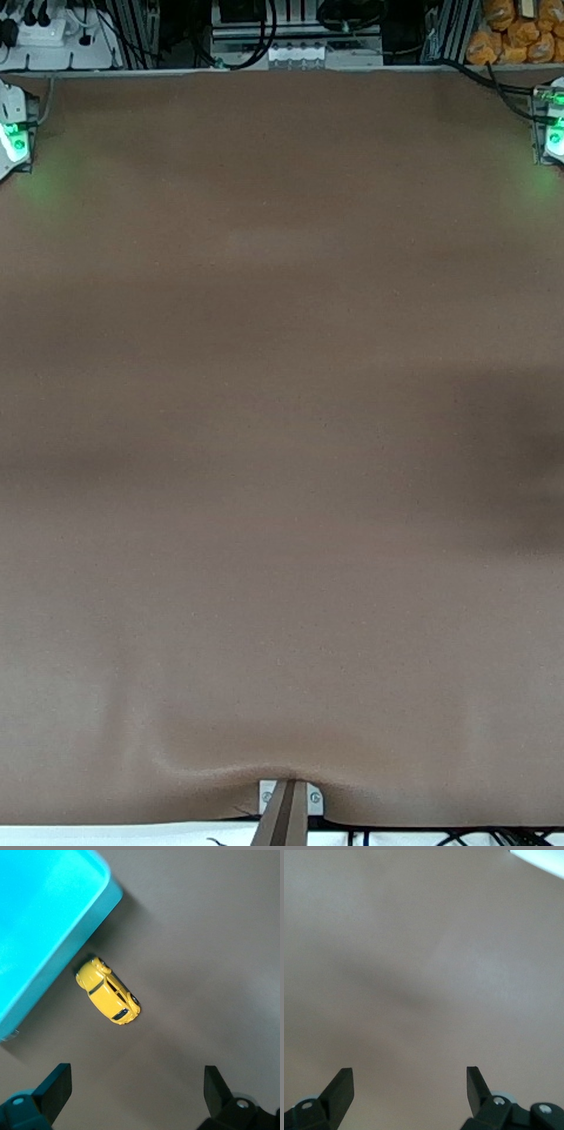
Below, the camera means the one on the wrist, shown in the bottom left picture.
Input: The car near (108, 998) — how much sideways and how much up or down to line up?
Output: For the TCP to aim directly at the car near (108, 998), the required in-plane correction is 2.0 inches to the left and 1.6 inches up.
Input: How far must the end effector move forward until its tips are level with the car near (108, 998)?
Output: The gripper's remaining advance to be level with the car near (108, 998) is 6.0 inches.
